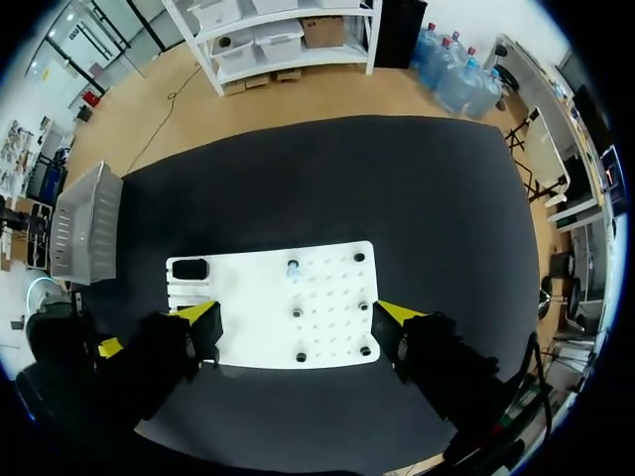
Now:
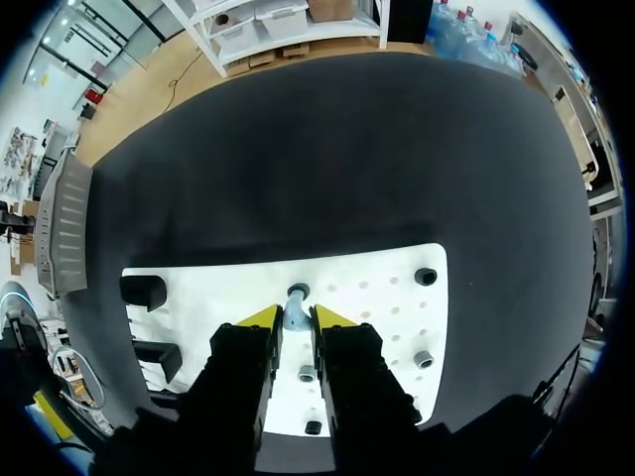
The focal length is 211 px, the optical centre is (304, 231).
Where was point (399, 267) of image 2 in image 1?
[345, 252]
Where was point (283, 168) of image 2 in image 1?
[284, 199]
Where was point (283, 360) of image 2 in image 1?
[283, 304]
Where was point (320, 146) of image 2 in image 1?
[305, 187]
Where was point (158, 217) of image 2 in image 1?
[200, 223]
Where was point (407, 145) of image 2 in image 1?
[354, 186]
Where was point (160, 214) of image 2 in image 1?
[202, 222]
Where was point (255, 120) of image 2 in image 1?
[267, 167]
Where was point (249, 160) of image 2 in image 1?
[265, 193]
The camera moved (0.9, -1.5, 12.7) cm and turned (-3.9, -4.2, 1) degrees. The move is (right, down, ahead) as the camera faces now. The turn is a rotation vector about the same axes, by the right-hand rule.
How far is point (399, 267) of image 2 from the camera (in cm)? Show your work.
In image 1: (345, 252)
Lens distortion: too large to triangulate
Estimated depth ~ 12.1 cm
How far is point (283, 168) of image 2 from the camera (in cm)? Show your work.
In image 1: (284, 199)
Lens distortion: small
With the camera's turn undone = (284, 199) rotated by (3.9, 4.2, -1) degrees = (299, 185)
Parallax in y = 185 - 168 = 17 px
Pixels from centre = 185 - 231 = -46 px
Depth = (focal length * move down - pixels from centre * move ahead) / parallax = (211 * (-1.5) - (-46) * 12.7) / 17 = (-316.5 - (-584.2)) / 17 = 267.7 / 17 = 15.7 cm
